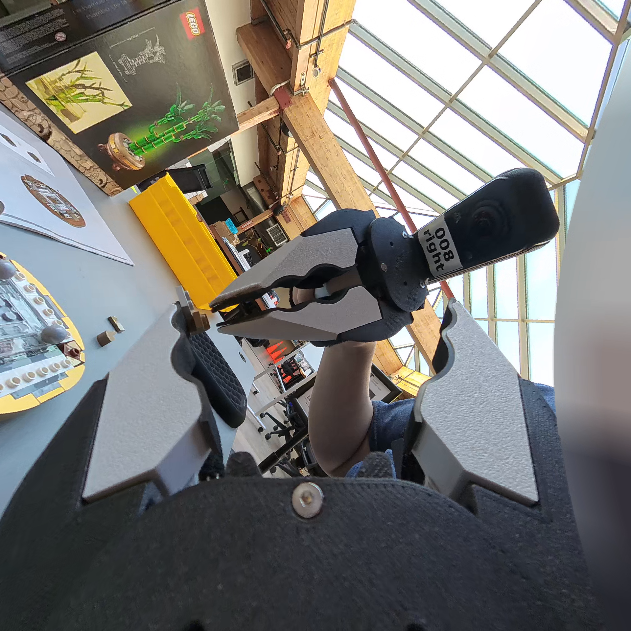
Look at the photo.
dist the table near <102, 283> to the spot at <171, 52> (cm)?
31.7
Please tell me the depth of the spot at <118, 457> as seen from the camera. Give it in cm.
6.1
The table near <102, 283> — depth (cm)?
27.2
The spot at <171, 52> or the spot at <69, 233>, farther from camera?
spot at <171, 52>
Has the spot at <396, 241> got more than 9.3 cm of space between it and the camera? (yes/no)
yes
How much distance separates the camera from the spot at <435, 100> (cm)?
432.7
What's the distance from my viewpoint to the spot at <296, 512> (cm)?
5.0
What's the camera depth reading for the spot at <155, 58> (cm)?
33.8
